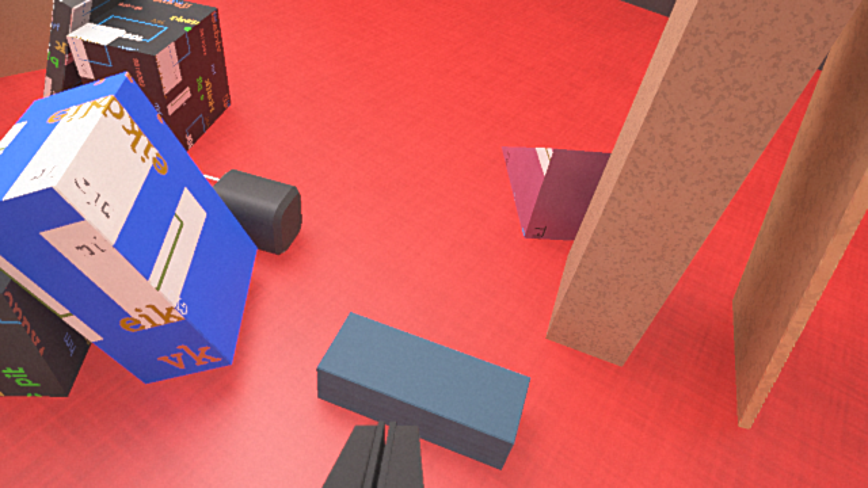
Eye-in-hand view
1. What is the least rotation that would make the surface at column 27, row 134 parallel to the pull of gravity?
~67°
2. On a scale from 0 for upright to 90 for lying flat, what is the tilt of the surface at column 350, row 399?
~0°
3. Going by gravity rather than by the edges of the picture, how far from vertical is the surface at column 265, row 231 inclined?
~1°
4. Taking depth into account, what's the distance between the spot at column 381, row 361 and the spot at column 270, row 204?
~95 mm
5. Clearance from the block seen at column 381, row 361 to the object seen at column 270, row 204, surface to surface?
~60 mm
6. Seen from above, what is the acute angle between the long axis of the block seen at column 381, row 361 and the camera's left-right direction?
~19°
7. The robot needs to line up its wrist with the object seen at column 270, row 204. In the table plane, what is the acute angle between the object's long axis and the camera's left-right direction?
~15°
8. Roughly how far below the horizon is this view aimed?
~44°
